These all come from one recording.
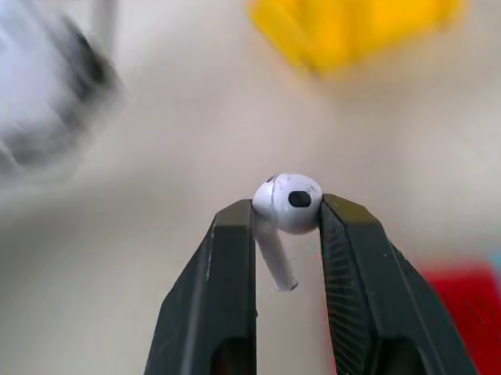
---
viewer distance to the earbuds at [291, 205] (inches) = 3.8
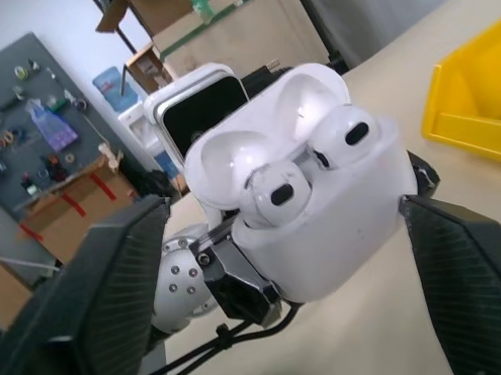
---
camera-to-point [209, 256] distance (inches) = 7.0
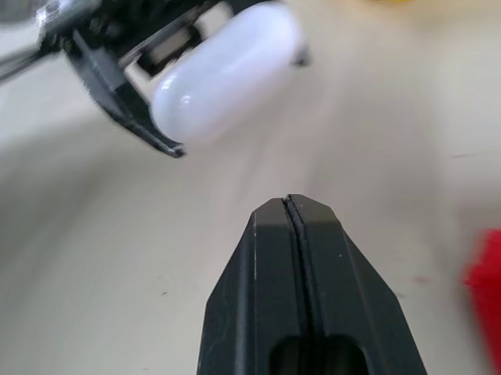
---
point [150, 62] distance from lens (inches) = 7.5
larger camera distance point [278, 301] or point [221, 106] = point [221, 106]
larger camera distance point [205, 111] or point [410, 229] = point [410, 229]
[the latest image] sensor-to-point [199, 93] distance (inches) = 4.6
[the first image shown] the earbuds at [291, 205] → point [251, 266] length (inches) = 1.2
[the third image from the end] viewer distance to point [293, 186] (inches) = 3.8
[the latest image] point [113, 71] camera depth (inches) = 5.9
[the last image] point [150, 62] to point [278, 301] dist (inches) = 6.2
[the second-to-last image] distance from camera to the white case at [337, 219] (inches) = 4.2
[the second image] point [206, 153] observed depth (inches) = 4.6
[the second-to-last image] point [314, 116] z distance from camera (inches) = 4.5
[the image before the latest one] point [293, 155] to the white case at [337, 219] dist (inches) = 0.9
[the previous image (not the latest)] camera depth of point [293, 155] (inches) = 4.5
